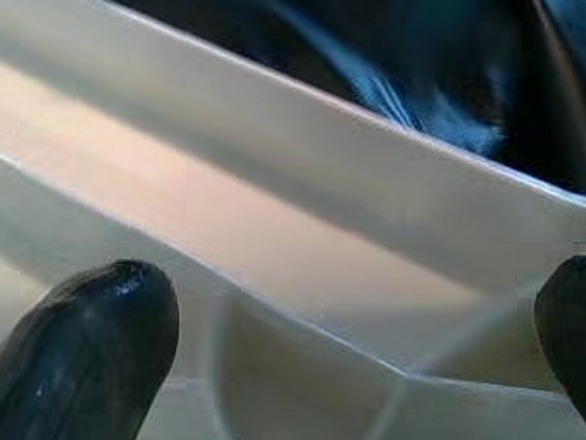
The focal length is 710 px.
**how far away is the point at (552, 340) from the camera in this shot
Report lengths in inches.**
Somewhere near 3.9 inches.

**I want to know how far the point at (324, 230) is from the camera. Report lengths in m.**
0.152 meters from the camera.

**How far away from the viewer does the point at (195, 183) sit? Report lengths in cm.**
About 16.2 centimeters from the camera.

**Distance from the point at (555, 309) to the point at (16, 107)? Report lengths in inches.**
About 5.3 inches, straight-line.

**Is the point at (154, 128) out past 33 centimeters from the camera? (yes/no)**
No

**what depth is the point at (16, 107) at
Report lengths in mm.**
Estimated at 174 millimeters.

